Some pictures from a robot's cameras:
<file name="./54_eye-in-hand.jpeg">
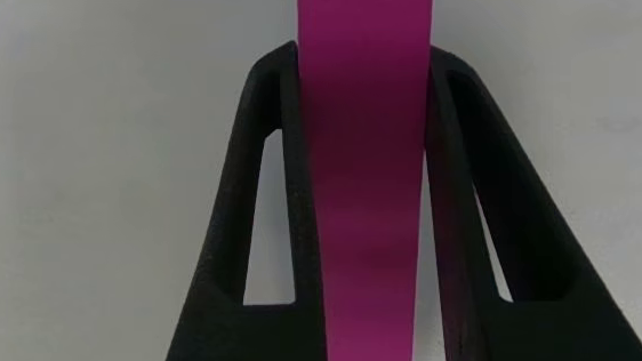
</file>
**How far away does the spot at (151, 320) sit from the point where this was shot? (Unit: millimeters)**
154 mm

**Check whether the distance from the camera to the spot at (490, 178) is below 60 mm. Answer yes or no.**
no

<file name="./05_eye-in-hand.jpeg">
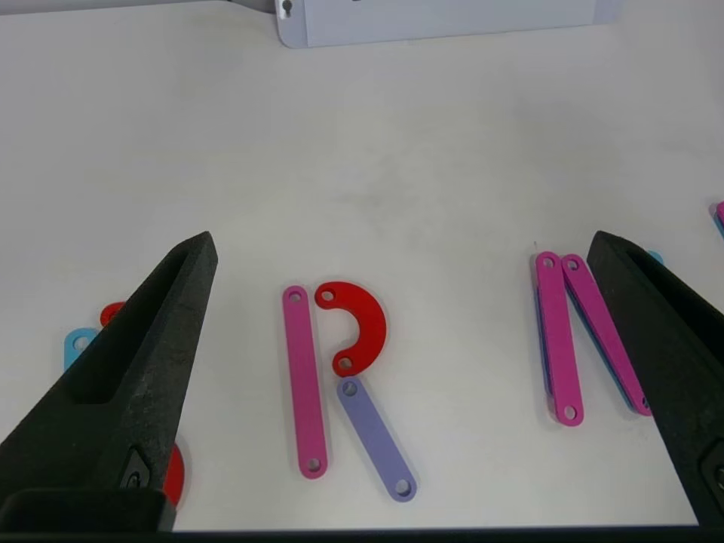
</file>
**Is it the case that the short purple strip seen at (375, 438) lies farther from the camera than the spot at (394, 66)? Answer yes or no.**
no

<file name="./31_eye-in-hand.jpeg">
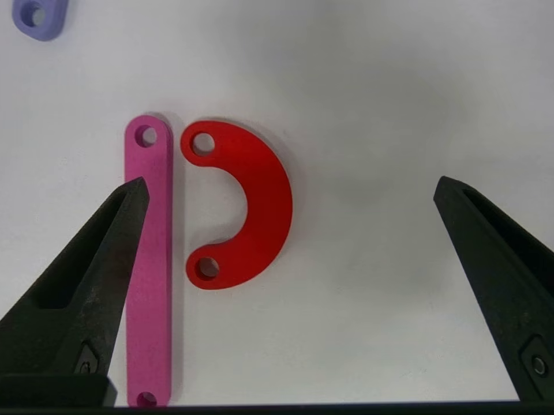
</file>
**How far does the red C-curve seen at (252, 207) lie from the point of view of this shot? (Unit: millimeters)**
149 mm

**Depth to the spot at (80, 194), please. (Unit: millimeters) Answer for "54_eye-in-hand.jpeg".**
149 mm

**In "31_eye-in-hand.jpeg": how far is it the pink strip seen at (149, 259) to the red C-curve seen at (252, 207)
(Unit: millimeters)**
48 mm

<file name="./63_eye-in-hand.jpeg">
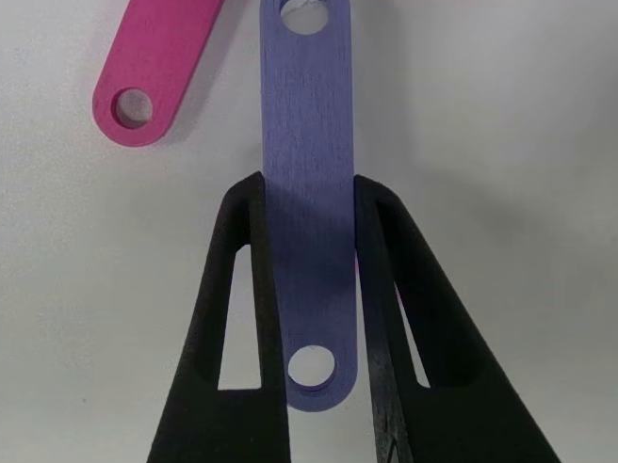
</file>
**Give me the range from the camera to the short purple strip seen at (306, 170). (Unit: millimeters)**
117 mm

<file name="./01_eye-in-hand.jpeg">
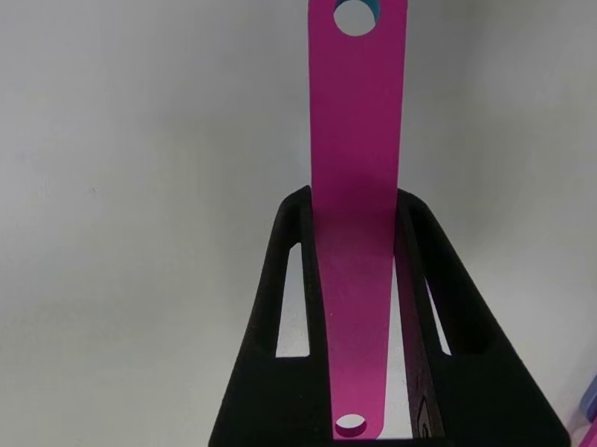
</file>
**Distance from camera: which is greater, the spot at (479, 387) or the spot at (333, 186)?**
the spot at (333, 186)

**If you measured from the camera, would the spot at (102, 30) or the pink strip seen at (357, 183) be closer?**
the pink strip seen at (357, 183)

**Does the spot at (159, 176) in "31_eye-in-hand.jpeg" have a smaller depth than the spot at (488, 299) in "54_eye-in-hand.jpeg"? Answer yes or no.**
no

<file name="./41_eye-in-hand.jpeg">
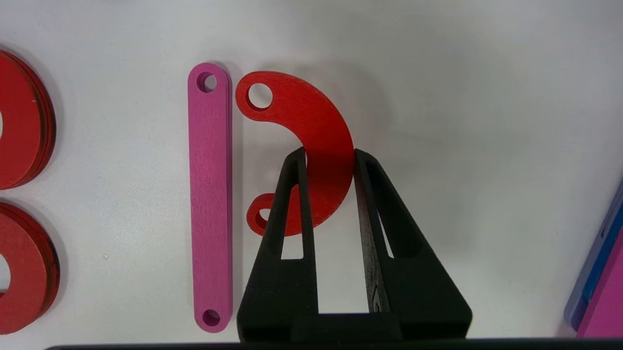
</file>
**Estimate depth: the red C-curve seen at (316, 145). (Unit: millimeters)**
124 mm

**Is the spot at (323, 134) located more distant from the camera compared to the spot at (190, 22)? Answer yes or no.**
no

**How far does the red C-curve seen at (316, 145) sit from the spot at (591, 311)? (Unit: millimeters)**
136 mm

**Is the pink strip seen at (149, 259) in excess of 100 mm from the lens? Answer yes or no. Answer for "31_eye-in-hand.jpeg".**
yes

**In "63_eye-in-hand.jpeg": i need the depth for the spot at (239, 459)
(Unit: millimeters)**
71 mm

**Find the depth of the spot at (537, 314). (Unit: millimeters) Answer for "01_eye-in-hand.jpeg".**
163 mm

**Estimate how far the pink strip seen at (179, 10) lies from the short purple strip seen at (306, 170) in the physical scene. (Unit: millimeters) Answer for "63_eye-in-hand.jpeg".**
46 mm

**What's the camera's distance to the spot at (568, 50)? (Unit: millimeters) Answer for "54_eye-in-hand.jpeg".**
160 mm

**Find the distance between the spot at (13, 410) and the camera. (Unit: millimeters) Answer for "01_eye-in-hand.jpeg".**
169 mm

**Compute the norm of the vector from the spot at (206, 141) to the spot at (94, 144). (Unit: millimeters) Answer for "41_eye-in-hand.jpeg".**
62 mm

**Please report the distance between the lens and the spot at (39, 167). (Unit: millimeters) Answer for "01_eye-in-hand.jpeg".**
144 mm

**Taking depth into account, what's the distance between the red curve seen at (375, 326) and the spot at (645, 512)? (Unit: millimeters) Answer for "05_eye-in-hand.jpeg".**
222 mm

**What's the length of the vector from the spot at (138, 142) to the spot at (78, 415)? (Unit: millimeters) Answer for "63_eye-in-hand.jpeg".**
69 mm

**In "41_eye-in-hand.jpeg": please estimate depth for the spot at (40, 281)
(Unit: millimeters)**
160 mm

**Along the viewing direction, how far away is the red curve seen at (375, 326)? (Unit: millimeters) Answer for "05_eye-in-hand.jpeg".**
347 mm

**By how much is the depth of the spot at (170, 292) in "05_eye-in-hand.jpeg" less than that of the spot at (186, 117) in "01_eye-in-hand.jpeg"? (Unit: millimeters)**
42 mm

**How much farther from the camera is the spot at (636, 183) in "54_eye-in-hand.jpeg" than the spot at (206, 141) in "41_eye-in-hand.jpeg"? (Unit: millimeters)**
22 mm

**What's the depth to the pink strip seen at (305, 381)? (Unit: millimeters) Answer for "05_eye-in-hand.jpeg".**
327 mm

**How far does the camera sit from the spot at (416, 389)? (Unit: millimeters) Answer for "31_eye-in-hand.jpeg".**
157 mm

